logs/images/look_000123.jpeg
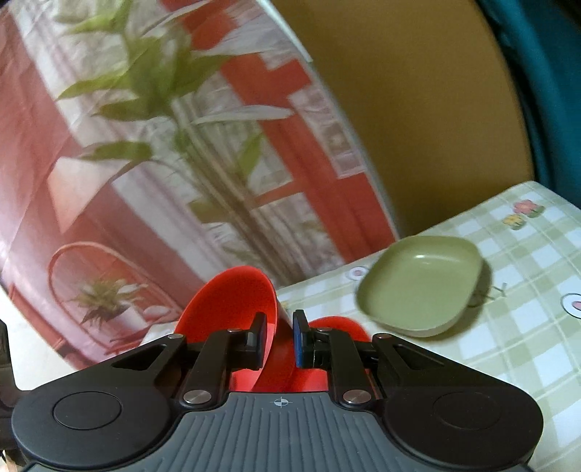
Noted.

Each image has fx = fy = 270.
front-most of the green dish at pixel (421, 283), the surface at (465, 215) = green dish at pixel (421, 283)
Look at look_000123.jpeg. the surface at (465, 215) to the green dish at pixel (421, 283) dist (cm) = 16.2
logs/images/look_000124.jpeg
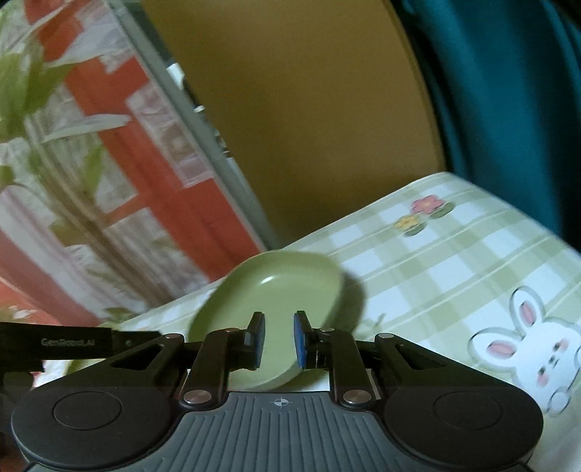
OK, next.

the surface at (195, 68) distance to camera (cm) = 28.2
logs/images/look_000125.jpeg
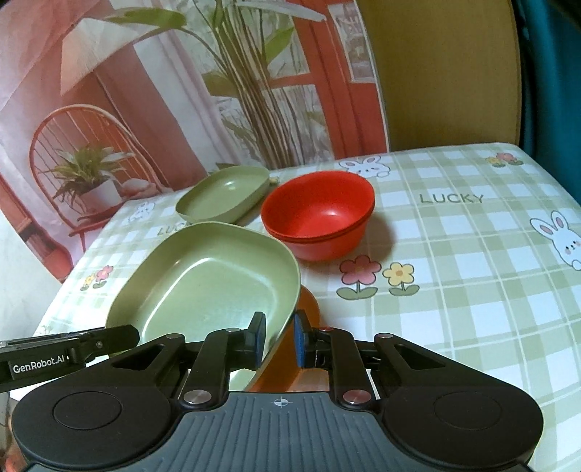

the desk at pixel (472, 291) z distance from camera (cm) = 20.0
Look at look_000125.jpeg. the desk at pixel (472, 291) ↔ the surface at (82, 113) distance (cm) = 74.9
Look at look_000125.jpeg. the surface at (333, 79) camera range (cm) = 38.8
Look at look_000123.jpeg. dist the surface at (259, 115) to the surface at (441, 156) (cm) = 29.7
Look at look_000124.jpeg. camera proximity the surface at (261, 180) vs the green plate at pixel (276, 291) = green plate at pixel (276, 291)
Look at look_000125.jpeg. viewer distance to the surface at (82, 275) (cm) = 43.5
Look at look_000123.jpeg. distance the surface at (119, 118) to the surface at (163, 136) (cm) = 9.8
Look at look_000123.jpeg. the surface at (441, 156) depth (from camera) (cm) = 36.4
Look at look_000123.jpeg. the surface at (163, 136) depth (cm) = 38.5
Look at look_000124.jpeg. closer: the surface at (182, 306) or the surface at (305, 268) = surface at (305, 268)
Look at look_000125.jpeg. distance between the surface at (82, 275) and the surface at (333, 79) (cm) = 58.9
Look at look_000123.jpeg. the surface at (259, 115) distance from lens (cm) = 36.1
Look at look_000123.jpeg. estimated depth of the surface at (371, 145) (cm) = 37.9
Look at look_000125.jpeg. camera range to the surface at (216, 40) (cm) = 34.9
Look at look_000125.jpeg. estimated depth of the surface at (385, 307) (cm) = 22.4
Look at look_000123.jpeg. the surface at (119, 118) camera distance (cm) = 36.4
